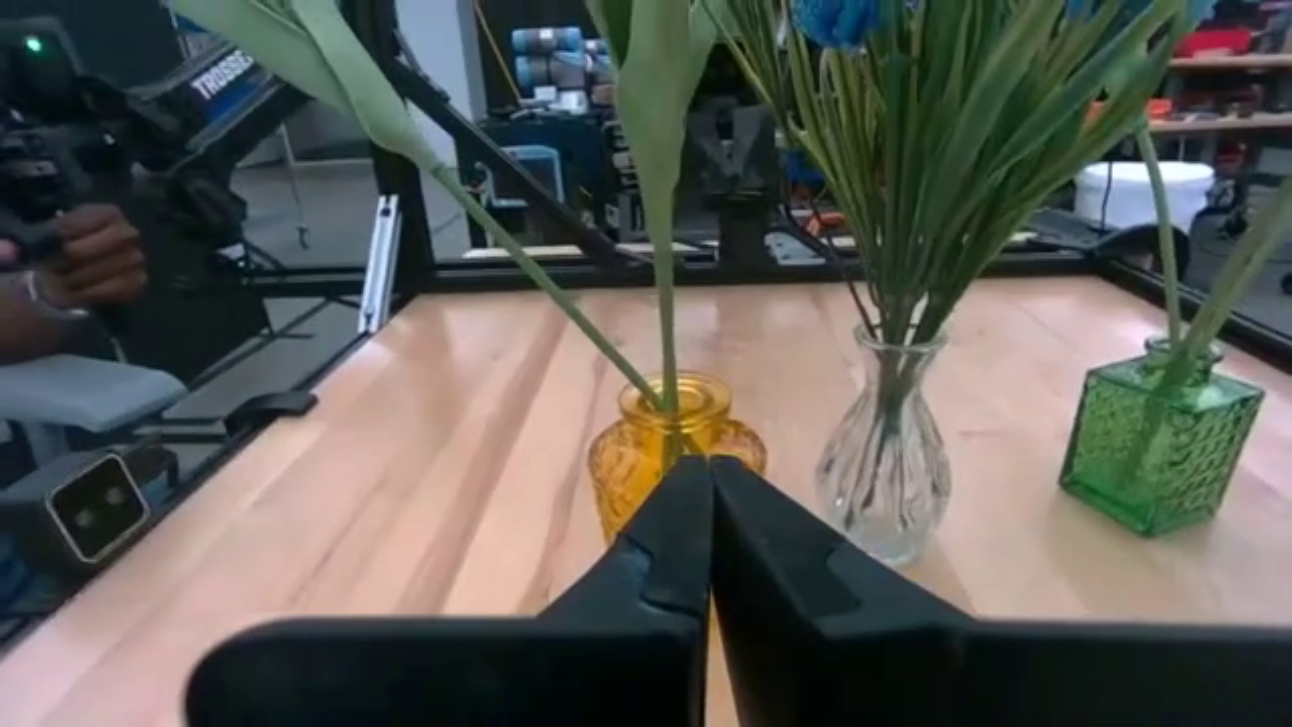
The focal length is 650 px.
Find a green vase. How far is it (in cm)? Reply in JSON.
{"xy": [1163, 421], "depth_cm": 29.5}
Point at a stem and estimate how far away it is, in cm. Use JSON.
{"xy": [1173, 289], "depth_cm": 30.3}
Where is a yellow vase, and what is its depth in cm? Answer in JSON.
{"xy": [626, 455], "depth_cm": 26.1}
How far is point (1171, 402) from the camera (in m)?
0.293
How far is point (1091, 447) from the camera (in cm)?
32.9
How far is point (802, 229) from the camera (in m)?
0.697
